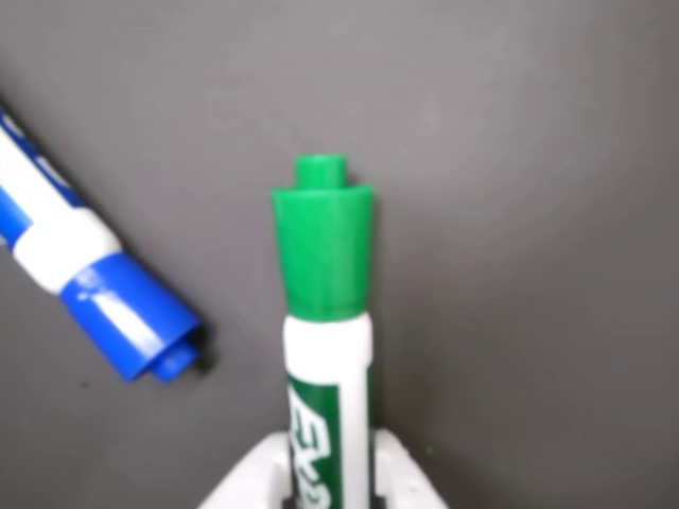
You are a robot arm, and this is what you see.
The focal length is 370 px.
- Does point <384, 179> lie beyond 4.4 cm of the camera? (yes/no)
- yes
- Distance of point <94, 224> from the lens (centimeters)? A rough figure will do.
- 9 cm
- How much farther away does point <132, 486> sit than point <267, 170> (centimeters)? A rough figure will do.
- 4 cm
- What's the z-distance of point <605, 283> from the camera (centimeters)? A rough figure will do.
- 7 cm
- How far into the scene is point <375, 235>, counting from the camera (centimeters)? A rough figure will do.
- 8 cm
